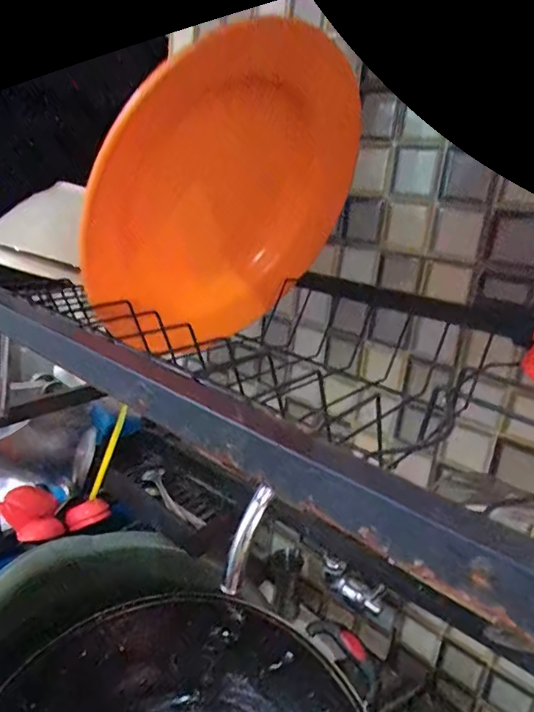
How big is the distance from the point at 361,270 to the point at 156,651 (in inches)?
17.39

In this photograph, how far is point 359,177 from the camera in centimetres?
49.2

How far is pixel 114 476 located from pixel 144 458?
0.137ft

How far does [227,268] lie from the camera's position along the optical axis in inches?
14.22

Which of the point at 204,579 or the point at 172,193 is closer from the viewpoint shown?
the point at 172,193

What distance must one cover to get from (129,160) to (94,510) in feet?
1.350

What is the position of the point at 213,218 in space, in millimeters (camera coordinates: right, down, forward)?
(-36, -91, 320)

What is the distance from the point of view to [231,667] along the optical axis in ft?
1.629

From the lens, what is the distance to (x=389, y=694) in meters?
0.543

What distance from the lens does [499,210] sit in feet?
1.366

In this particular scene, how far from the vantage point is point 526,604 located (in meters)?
0.103

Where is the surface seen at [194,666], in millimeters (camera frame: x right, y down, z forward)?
(-74, 316, 495)

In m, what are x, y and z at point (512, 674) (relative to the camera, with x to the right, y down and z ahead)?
(0.252, 0.326, 0.498)

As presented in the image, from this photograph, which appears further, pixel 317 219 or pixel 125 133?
pixel 317 219

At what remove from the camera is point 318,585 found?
0.640 meters

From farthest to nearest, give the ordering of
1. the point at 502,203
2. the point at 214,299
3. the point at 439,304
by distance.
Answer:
the point at 439,304
the point at 502,203
the point at 214,299

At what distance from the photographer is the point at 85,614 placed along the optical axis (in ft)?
1.513

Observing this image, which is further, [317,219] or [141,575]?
[141,575]

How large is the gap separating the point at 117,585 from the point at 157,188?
39.2 cm

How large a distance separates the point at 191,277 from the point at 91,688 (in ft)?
1.321

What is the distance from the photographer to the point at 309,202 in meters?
0.366

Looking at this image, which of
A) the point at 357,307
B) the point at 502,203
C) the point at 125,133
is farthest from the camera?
the point at 357,307

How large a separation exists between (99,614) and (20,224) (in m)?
0.367
